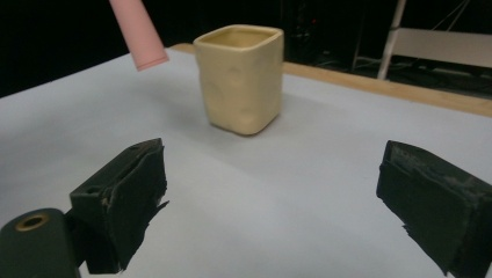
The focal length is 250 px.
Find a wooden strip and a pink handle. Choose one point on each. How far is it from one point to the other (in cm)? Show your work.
Wooden strip: pixel (407, 88), depth ≈ 42.9 cm
Pink handle: pixel (139, 30), depth ≈ 21.6 cm
Difference across the image ≈ 36.9 cm
Depth difference = 42.9 − 21.6 = 21.3 cm
Distance = √(difference across the image² + depth difference²) = √(36.9² + 21.3²) = 42.6 cm
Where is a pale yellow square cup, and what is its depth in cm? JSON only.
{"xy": [240, 78], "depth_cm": 26.2}
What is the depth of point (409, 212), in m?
0.078
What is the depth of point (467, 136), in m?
0.287
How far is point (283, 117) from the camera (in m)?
0.344
